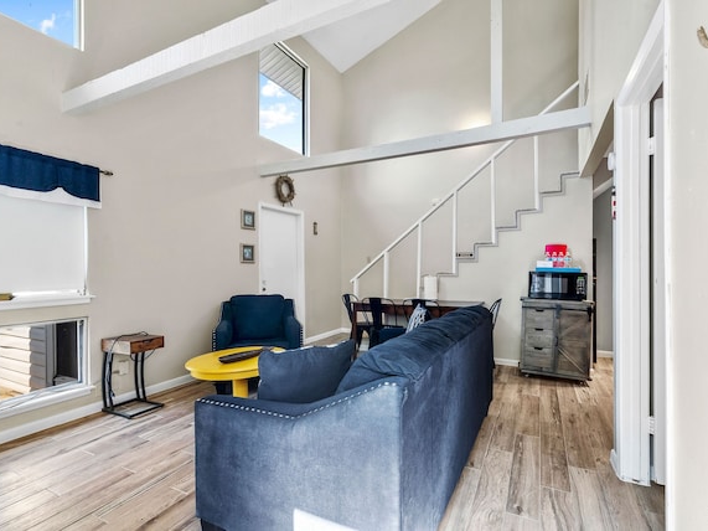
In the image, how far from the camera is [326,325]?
6301 millimetres

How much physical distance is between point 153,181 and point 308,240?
8.52ft

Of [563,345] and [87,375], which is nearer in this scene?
[87,375]

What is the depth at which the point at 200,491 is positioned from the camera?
65.2 inches

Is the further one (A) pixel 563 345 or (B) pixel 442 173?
(B) pixel 442 173

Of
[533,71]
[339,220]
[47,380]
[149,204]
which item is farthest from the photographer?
[339,220]

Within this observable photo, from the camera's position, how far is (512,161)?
531 centimetres

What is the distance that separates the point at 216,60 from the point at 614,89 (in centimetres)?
245

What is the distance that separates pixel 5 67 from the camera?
263 centimetres

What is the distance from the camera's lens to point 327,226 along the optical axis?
20.9 feet

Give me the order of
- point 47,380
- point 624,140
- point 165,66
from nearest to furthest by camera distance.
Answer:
point 624,140 < point 165,66 < point 47,380

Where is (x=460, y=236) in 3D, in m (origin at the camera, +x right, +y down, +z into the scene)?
(1.56, -0.43, 5.47)

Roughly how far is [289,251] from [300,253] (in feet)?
0.66

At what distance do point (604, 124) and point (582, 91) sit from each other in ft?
5.84

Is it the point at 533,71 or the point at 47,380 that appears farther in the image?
the point at 533,71

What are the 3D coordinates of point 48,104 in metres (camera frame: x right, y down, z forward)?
(-2.29, -1.20, 2.86)

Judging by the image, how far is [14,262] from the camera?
2.71 metres

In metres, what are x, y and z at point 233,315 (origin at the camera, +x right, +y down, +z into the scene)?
(-1.33, 0.55, 4.18)

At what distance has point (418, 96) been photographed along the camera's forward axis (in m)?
6.10

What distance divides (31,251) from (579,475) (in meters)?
3.95

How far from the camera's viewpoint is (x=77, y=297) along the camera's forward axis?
9.88 feet

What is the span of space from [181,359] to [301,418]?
2.94m

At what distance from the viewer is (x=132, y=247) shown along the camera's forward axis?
3428 mm
